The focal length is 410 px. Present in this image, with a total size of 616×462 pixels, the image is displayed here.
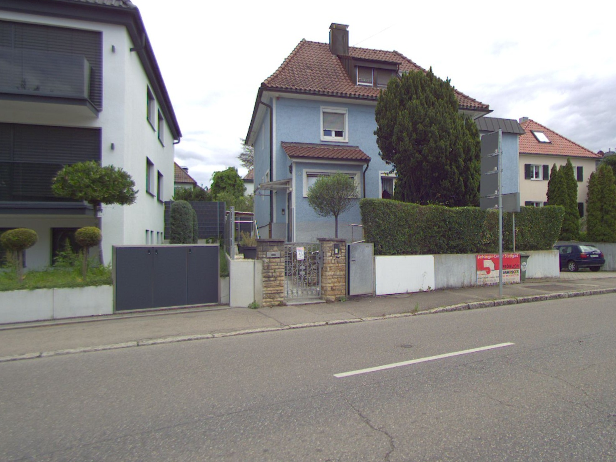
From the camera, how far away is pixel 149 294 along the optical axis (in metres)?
8.39

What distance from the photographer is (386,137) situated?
1421cm

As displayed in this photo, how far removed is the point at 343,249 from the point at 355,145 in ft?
31.8

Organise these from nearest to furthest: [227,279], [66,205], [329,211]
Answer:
[227,279], [66,205], [329,211]

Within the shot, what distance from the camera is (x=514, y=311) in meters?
7.88

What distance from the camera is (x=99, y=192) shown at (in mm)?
9376

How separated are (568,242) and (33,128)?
23174 mm

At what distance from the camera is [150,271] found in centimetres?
841

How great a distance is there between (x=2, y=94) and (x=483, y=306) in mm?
12270

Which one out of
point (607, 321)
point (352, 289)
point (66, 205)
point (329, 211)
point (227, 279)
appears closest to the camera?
point (607, 321)

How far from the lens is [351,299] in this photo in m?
9.22

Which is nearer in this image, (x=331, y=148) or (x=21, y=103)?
(x=21, y=103)

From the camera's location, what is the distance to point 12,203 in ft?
34.2

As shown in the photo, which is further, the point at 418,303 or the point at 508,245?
the point at 508,245

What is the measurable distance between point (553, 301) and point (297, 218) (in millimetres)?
9775

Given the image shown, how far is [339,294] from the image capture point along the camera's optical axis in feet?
31.9

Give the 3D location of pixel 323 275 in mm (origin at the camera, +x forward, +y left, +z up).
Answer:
(9623, -376, -1010)

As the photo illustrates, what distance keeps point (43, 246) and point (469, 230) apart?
12.6m

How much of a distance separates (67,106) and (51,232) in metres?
3.76

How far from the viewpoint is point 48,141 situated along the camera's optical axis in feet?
38.5

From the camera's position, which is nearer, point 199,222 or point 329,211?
point 329,211

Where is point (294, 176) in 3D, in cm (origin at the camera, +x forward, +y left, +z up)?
(1654, 53, 210)

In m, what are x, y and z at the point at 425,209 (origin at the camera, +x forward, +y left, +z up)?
(11.08, -3.24, 0.55)
